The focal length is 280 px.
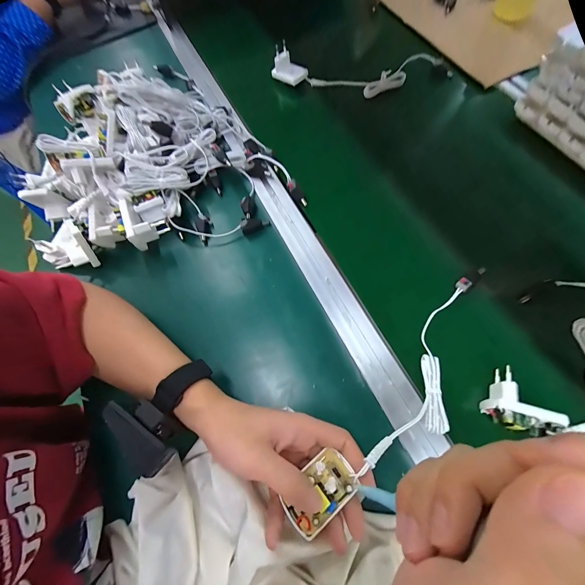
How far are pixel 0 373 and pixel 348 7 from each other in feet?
3.219

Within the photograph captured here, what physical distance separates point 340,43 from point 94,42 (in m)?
0.624

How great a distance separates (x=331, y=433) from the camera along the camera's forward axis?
9.49 inches

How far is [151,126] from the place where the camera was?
1.370ft

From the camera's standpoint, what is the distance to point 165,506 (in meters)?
0.253

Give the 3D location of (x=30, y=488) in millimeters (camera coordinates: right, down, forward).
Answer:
(-191, 143, 206)

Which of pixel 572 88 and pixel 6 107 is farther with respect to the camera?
pixel 6 107

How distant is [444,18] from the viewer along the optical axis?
1.820 ft

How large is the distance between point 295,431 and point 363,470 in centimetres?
6.3

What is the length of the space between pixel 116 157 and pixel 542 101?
62.3cm

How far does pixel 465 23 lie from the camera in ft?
1.800

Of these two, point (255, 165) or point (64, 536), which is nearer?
point (64, 536)

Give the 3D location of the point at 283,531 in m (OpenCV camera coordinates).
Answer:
(-0.007, 0.191, 0.226)

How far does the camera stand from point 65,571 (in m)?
0.199

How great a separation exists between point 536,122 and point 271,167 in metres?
0.399

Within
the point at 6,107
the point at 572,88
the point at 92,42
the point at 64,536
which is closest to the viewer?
the point at 64,536

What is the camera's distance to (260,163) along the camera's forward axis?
424 mm

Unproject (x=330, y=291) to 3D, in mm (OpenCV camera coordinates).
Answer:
(49, -1, 364)

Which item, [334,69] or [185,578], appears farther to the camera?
[334,69]

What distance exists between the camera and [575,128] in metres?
0.391

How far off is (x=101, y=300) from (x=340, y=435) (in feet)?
0.924

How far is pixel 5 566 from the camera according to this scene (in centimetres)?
16.7

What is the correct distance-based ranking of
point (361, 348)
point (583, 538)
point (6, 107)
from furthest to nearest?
point (6, 107)
point (361, 348)
point (583, 538)
